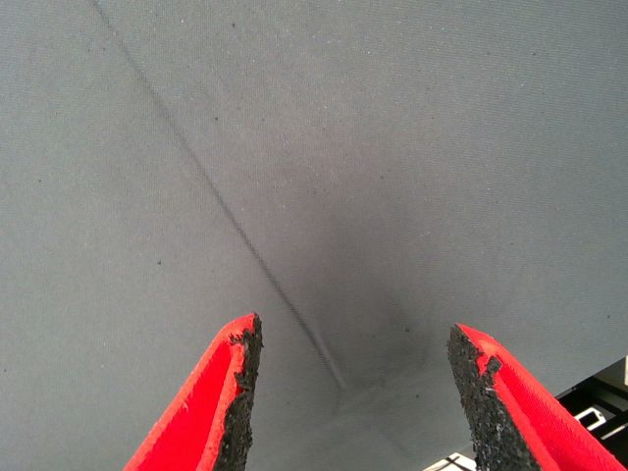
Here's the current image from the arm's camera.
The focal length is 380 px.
Q: Say how much deeper the spot at pixel 465,148 sits than the spot at pixel 246,421.
A) 54 mm B) 171 mm C) 79 mm D) 116 mm
A: D
Q: Compute the depth of the spot at pixel 467,368 in camera coordinates.
A) 85 mm B) 44 mm
A: A
Q: Distance from the spot at pixel 467,368 to the spot at pixel 311,211?
A) 36 mm B) 122 mm C) 223 mm D) 66 mm
A: B
Q: Checking: how far is the spot at pixel 311,211 from my camera right now?
A) 851 mm B) 193 mm C) 316 mm D) 519 mm
A: B
Q: Estimate depth: the spot at pixel 28,290.
A) 106 mm B) 192 mm
A: B
Q: I want to know how far the spot at pixel 389,166 is from the camera.
A) 101 mm B) 191 mm C) 361 mm
A: B
Q: How far is the spot at pixel 611,106 from me, looking through this camera?
A) 134 mm B) 276 mm C) 192 mm
A: C
